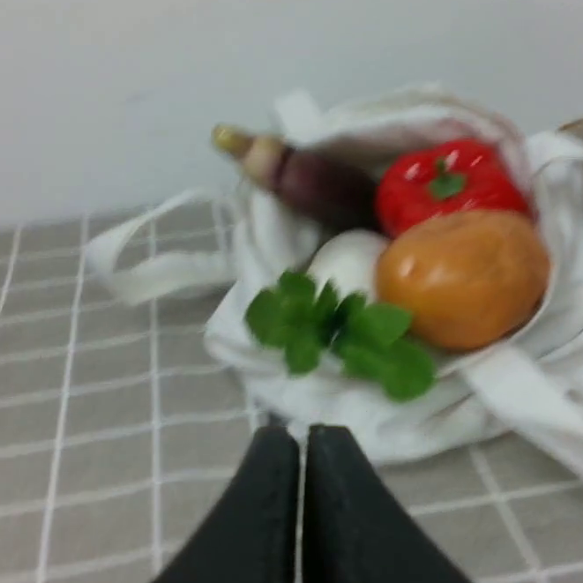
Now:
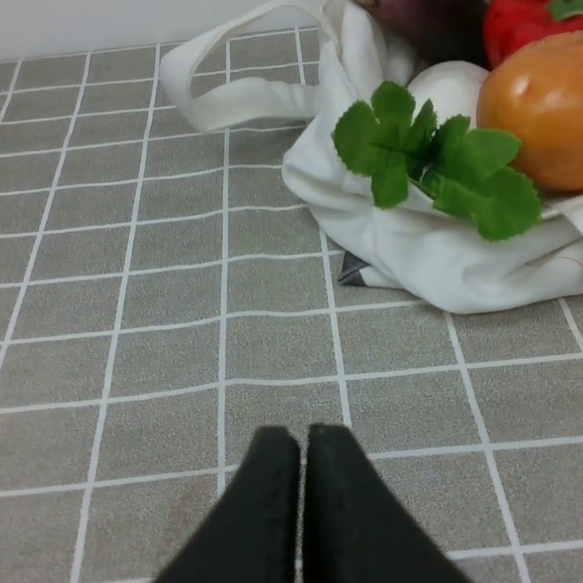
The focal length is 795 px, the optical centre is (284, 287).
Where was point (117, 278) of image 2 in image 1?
[51, 449]
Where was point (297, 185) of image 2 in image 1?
[220, 350]
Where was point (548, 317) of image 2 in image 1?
[459, 462]
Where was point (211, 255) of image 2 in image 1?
[142, 420]
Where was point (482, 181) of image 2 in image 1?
[383, 348]
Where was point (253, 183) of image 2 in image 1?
[180, 348]
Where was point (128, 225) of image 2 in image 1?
[60, 395]
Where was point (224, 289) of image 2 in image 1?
[156, 454]
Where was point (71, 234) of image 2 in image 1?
[4, 408]
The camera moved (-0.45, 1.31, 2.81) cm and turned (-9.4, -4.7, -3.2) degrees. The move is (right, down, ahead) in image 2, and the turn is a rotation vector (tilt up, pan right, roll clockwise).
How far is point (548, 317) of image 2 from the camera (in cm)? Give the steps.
Same point in image 1: (459, 462)
Lens distortion: small
Without the rotation = (459, 462) rotated by (9.4, 4.7, 3.2) degrees = (517, 342)
Disparity in x = 517 - 548 = -31 px
Pixels from centre = 517 - 284 = 233 px
Depth = (focal length * move right - pixels from centre * move ahead) / disparity = (795 * (-0.45) - 233 * 2.81) / (-31) = (-357.75 - 654.73) / (-31) = -1012.48 / (-31) = 32.7 cm
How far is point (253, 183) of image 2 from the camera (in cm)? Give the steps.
Same point in image 1: (180, 348)
Lens distortion: small
Without the rotation = (180, 348) rotated by (9.4, 4.7, 3.2) degrees = (246, 213)
Disparity in y = 213 - 183 = 30 px
Pixels from centre = 213 - 287 = -74 px
Depth = (focal length * move down - pixels from centre * move ahead) / disparity = (795 * 1.31 - (-74) * 2.81) / 30 = (1041.45 - (-207.94)) / 30 = 1249.39 / 30 = 41.6 cm
